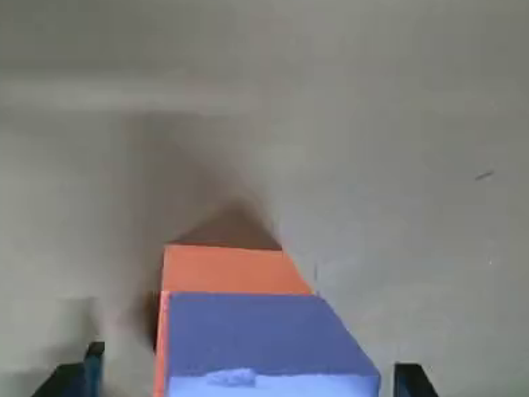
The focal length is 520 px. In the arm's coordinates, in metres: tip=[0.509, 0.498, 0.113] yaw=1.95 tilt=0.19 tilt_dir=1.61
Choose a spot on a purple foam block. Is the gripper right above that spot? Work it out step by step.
Purple foam block: pixel (273, 388)
Where the gripper would land: (244, 367)
Offset right in the picture ≈ 0.005 m
Offset up in the picture ≈ 0.007 m (measured parallel to the ground, though from here the point appears below the landing spot)
Picture right, in the arm's axes = (cos(yaw), sin(yaw)) = (cos(1.95), sin(1.95)) = (-0.370, 0.929)
Picture up, in the arm's axes = (-sin(yaw), cos(yaw)) = (-0.929, -0.370)
Move = offset right × picture right + offset up × picture up = 0.005 × (-0.370, 0.929) + 0.007 × (-0.929, -0.370) = (-0.008, 0.002) m
New position = tip + move = (0.509, 0.498) + (-0.008, 0.002) = (0.501, 0.500) m
Distance to move = √((-0.008)² + 0.002²) = 0.008 m
Lined up (within 0.02 m)? 0.008 < 0.02, so yes
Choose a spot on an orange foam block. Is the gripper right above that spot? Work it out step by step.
Orange foam block: pixel (198, 270)
Where the gripper would land: (244, 367)
Offset right in the picture ≈ -0.012 m
Offset up in the picture ≈ 0.008 m
Picture right, in the arm's axes = (cos(yaw), sin(yaw)) = (cos(1.95), sin(1.95)) = (-0.370, 0.929)
Picture up, in the arm's axes = (-sin(yaw), cos(yaw)) = (-0.929, -0.370)
Move = offset right × picture right + offset up × picture up = -0.012 × (-0.370, 0.929) + 0.008 × (-0.929, -0.370) = (-0.003, -0.014) m
New position = tip + move = (0.509, 0.498) + (-0.003, -0.014) = (0.506, 0.484) m
Distance to move = √((-0.003)² + (-0.014)²) = 0.014 m
Lined up (within 0.02 m)? 0.014 < 0.02, so yes
